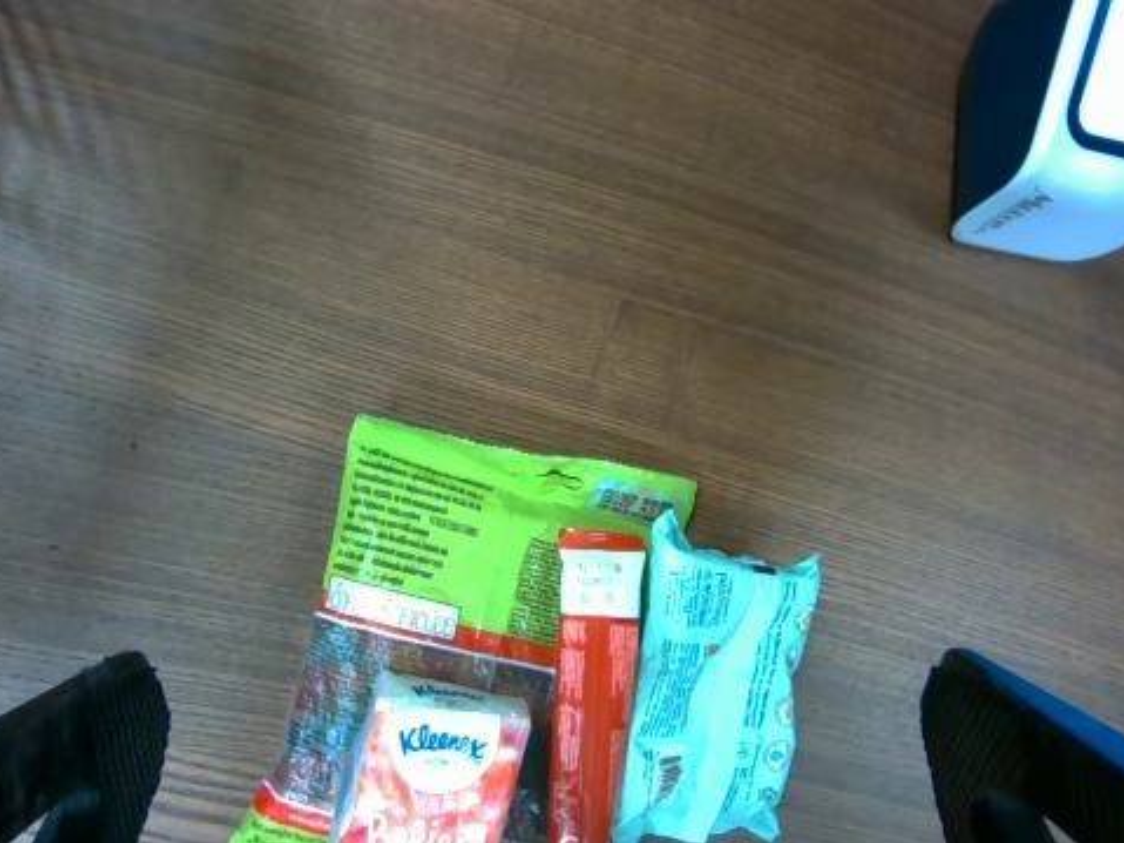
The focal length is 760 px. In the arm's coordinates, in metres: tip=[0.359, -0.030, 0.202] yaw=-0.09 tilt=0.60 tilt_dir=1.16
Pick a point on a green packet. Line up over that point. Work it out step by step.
Green packet: at (456, 506)
Spot straight below the gripper: (434, 570)
Offset right in the image ≈ 0.008 m
Offset up in the image ≈ 0.024 m
Image right, in the arm's axes = (cos(yaw), sin(yaw)) = (cos(-0.09), sin(-0.09)) = (0.996, -0.090)
Image up, in the arm's axes = (-sin(yaw), cos(yaw)) = (0.090, 0.996)
Move = offset right * image right + offset up * image up = 0.008 * (0.996, -0.090) + 0.024 * (0.090, 0.996) = (0.010, 0.023) m
Goal = tip + move = (0.359, -0.030) + (0.010, 0.023) = (0.369, -0.007) m
Distance to move = sqrt(0.010^2 + 0.023^2) = 0.025 m
Lined up before the move (within 0.02 m)? 0.025 >= 0.02, so no
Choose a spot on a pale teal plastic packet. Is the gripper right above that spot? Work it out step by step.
Pale teal plastic packet: at (712, 752)
Spot straight below the gripper: (434, 570)
Offset right in the image ≈ 0.108 m
Offset up in the image ≈ -0.070 m
Image right, in the arm's axes = (cos(yaw), sin(yaw)) = (cos(-0.09), sin(-0.09)) = (0.996, -0.090)
Image up, in the arm's axes = (-sin(yaw), cos(yaw)) = (0.090, 0.996)
Move = offset right * image right + offset up * image up = 0.108 * (0.996, -0.090) + (-0.070) * (0.090, 0.996) = (0.101, -0.079) m
Goal = tip + move = (0.359, -0.030) + (0.101, -0.079) = (0.460, -0.109) m
Distance to move = sqrt(0.101^2 + (-0.079)^2) = 0.128 m
Lined up (within 0.02 m)? 0.128 >= 0.02, so no
